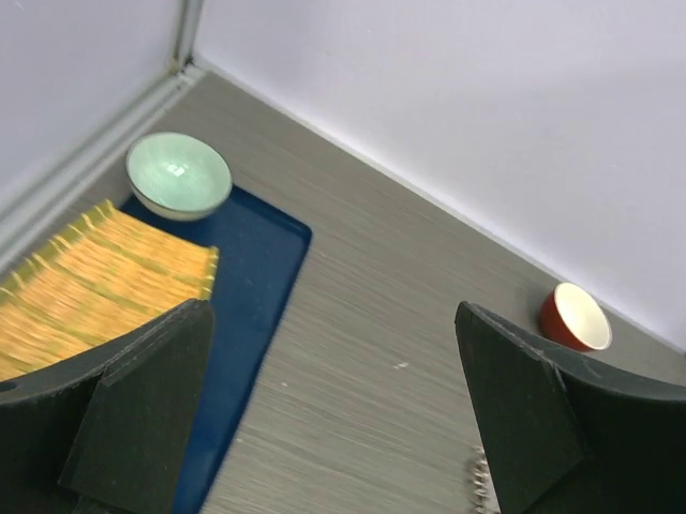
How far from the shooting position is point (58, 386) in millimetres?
76

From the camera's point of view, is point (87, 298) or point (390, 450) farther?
point (390, 450)

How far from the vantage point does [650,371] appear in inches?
30.07

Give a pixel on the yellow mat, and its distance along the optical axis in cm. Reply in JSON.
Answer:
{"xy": [102, 273], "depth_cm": 40.1}

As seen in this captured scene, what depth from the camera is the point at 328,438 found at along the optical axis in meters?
0.439

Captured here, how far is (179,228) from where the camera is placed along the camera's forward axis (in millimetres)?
482

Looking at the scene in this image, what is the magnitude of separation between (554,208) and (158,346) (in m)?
0.752

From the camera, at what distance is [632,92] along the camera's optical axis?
1.849 ft

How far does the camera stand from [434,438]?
0.495 m

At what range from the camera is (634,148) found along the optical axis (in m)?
0.616

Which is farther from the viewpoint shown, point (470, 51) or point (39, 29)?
point (470, 51)

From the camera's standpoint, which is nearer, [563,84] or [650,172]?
[563,84]

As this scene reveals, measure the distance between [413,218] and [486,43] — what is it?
26.9cm

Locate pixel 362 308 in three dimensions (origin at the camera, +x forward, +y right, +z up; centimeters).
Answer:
(54.6, 2.4, -6.4)

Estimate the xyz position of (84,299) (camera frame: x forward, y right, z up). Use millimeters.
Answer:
(384, -239, -37)

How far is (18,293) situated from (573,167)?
28.89 inches

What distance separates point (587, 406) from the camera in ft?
0.235

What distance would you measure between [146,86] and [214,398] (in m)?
0.446
